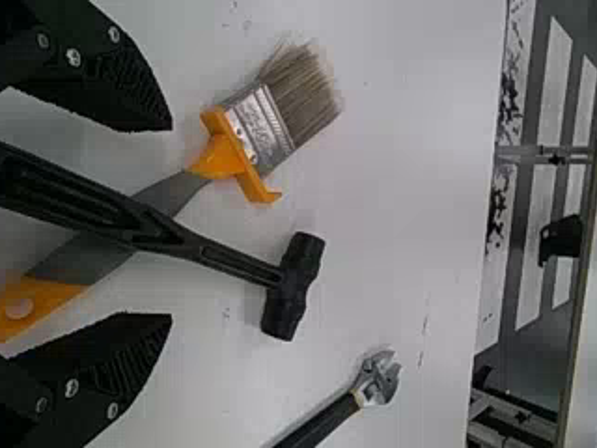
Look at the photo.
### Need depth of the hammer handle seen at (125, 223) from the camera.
17.4 cm

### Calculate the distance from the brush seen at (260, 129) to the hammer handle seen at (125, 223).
9.8 cm

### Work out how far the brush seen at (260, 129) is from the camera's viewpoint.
23.7 cm

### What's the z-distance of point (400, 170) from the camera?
36.2 cm

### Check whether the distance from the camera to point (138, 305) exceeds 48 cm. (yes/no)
no

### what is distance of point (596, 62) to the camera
361.0 cm

